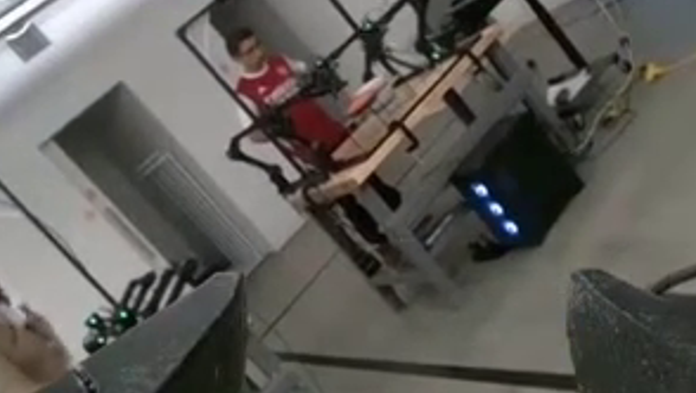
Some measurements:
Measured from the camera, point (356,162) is 125 inches away.
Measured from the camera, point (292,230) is 202 inches away.
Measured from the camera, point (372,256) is 144 inches away.
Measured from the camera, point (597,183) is 142 inches away.
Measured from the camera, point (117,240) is 173 inches away.
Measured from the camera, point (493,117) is 144 inches away.
